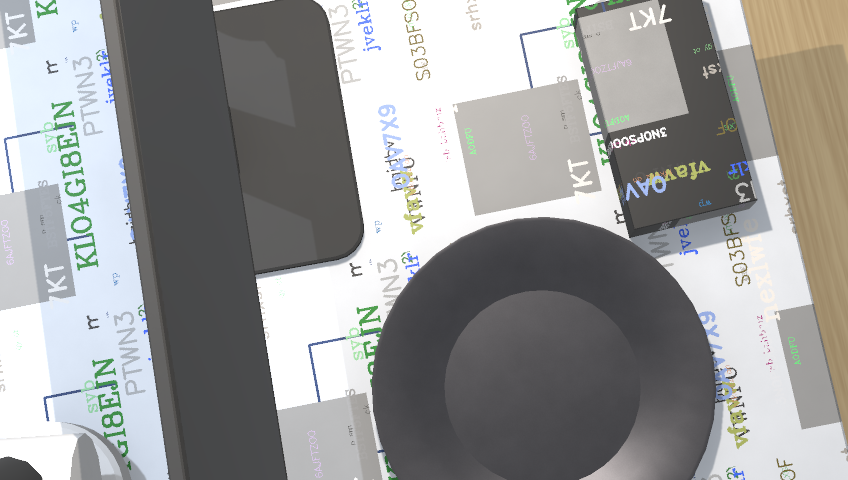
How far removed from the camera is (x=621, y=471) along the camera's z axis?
45.70 inches

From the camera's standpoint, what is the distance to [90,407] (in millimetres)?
1195

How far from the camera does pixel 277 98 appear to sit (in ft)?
3.991

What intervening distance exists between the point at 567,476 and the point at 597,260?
6.67 inches

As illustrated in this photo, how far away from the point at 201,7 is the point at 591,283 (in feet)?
1.208

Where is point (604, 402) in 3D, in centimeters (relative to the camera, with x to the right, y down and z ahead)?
(14.1, 12.7, 117.3)

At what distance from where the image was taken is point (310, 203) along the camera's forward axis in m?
1.202

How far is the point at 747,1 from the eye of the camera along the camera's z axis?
6.476ft

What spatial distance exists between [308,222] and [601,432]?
284 millimetres

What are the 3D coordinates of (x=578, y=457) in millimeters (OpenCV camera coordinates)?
(120, 169, 1167)

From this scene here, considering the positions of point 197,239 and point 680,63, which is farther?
point 680,63

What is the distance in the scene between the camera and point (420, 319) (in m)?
1.180

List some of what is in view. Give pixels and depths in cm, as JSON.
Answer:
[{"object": "monitor", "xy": [209, 208], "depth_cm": 95.5}]

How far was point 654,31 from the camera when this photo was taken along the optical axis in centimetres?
117.9

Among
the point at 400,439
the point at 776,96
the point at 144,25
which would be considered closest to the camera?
the point at 144,25

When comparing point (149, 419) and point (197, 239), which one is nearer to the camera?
point (197, 239)

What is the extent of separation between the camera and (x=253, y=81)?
1.220 metres

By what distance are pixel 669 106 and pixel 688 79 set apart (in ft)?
0.086
